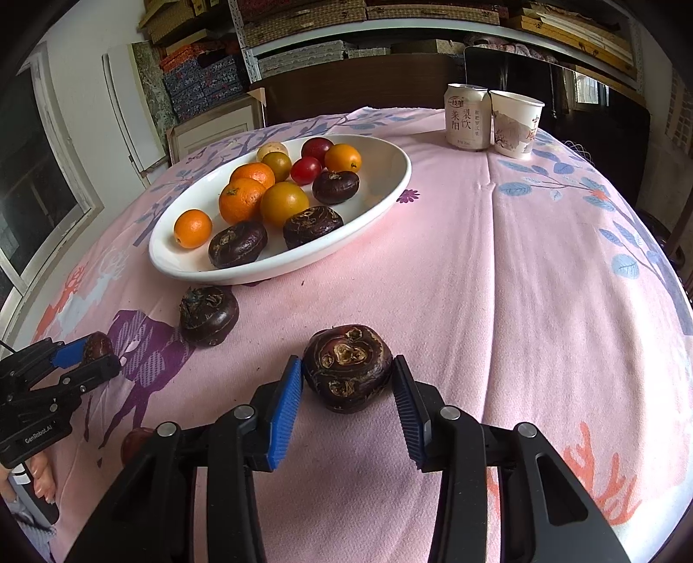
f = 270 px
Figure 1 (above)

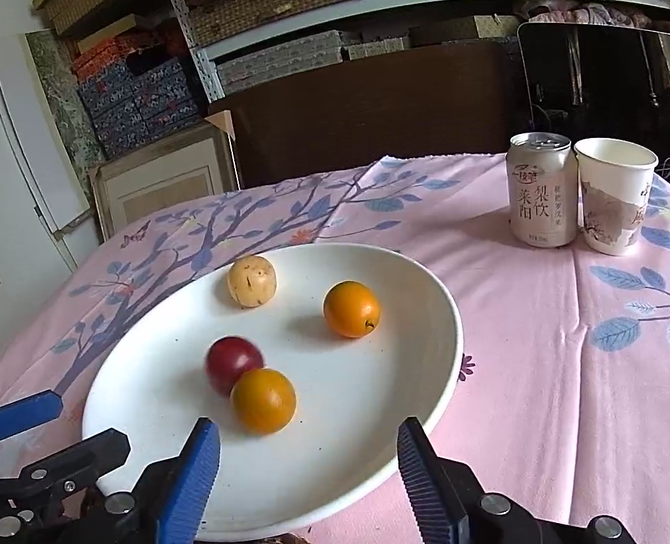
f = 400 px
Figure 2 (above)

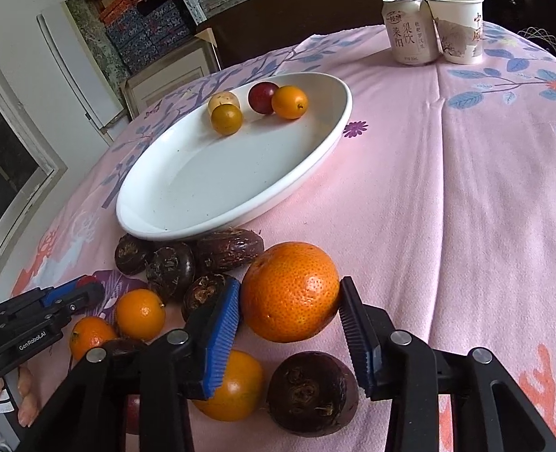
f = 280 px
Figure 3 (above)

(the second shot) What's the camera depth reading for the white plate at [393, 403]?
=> 21.7 cm
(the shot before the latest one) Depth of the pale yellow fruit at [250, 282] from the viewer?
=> 32.1 cm
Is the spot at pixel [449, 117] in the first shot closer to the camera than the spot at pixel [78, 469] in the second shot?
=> No
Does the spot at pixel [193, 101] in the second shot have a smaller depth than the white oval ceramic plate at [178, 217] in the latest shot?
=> No
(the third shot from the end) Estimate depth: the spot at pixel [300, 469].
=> 10.3 cm
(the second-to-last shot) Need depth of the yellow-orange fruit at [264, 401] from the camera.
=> 20.8 cm
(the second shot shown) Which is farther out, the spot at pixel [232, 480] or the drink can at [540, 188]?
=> The drink can at [540, 188]
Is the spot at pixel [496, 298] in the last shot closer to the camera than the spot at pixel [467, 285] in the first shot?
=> Yes
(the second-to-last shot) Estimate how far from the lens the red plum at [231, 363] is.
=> 23.7 cm
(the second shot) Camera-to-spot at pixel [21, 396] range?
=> 31.9 cm
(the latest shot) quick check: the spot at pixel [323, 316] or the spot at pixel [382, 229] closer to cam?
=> The spot at pixel [323, 316]
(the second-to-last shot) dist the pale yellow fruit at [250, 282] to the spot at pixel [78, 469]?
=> 21.2 cm
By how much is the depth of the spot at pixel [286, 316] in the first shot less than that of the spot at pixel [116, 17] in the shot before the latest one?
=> 106.3 cm
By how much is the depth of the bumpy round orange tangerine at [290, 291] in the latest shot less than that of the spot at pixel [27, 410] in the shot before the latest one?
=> 7.1 cm
